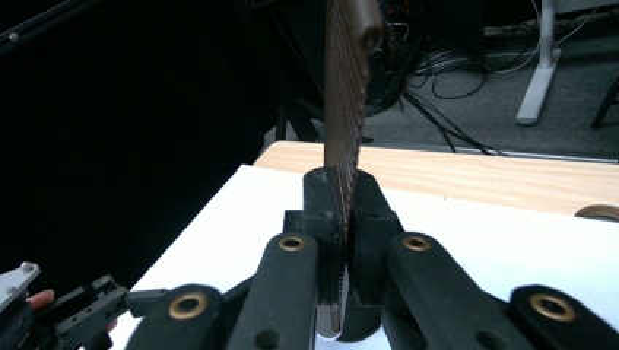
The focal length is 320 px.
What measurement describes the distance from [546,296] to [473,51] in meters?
1.755

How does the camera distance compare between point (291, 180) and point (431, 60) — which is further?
point (431, 60)

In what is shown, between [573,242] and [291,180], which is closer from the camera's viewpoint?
[573,242]

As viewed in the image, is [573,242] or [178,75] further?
[178,75]

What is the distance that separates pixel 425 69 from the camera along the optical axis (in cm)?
181.8

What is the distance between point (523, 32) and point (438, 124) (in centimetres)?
78.7

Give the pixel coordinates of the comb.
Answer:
[345,94]

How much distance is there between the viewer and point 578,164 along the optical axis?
0.363 metres

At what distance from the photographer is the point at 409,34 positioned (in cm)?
181.8

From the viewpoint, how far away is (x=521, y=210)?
33.0 cm

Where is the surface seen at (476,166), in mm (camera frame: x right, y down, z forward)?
(224, -10, 422)

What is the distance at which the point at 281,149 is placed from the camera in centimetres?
66.3

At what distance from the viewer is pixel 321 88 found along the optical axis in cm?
158.1

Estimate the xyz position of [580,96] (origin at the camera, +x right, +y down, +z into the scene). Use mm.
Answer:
(1050, -300, 1219)

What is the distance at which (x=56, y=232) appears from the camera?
97.6 centimetres

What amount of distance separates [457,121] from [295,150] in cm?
105.5

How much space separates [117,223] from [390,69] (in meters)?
1.480

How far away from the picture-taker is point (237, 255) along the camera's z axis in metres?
0.464
